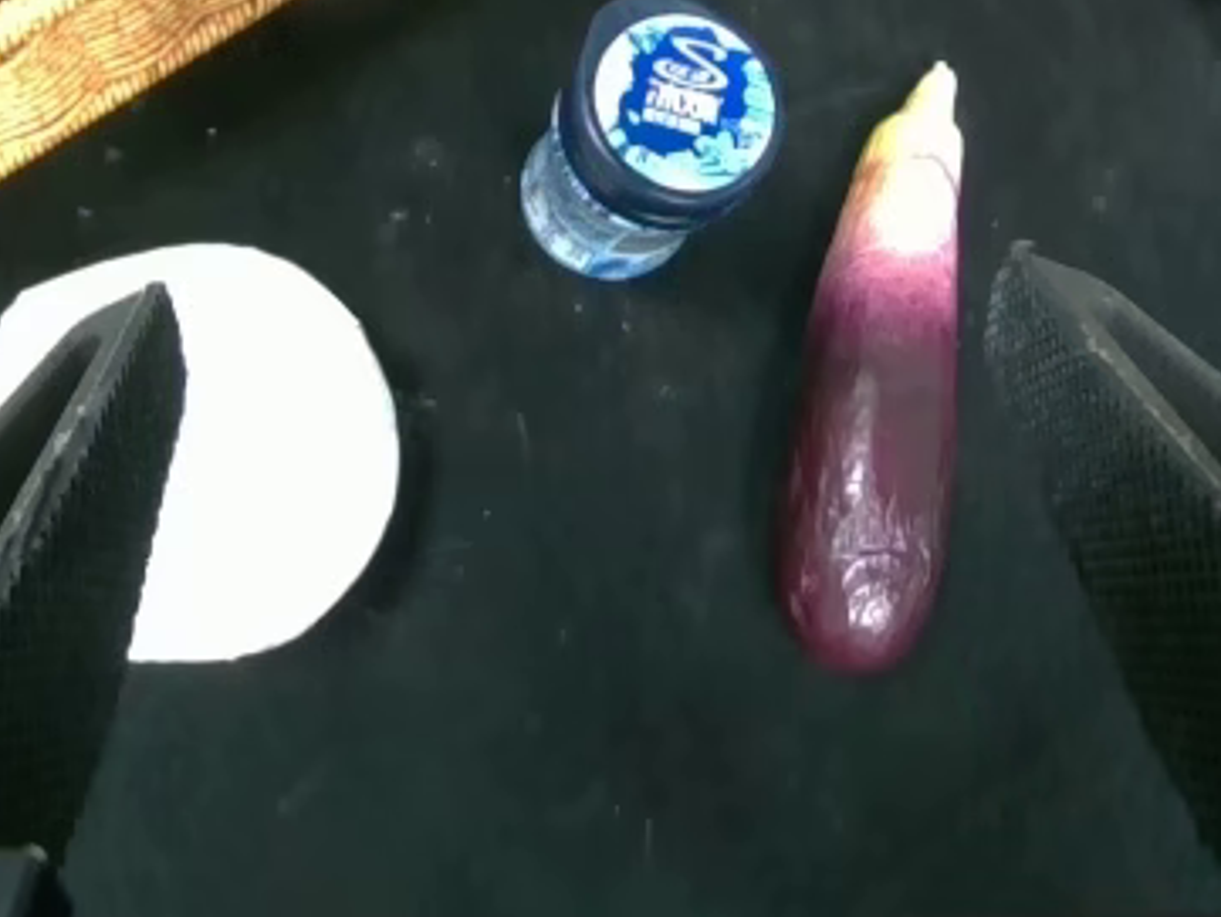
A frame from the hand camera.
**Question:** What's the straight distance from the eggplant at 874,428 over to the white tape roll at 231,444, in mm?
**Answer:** 158mm

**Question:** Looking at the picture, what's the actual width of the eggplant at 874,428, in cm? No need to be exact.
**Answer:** 4cm

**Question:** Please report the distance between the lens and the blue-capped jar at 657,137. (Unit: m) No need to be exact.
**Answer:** 0.23m

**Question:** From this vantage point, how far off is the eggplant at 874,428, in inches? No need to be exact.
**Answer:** 11in

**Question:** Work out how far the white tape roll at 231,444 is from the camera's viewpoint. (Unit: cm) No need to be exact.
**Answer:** 27cm

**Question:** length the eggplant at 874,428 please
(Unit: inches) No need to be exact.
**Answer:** 6in

